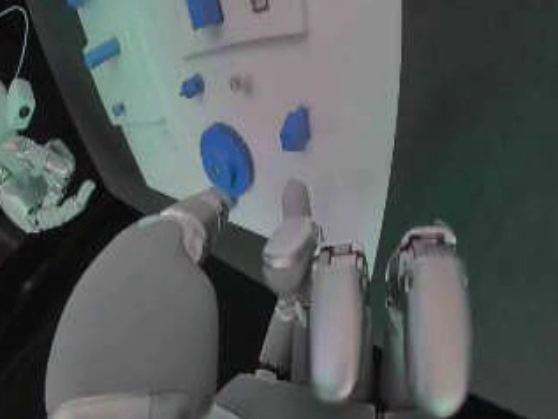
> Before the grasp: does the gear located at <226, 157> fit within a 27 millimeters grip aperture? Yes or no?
no
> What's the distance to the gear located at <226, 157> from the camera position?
Around 205 millimeters.
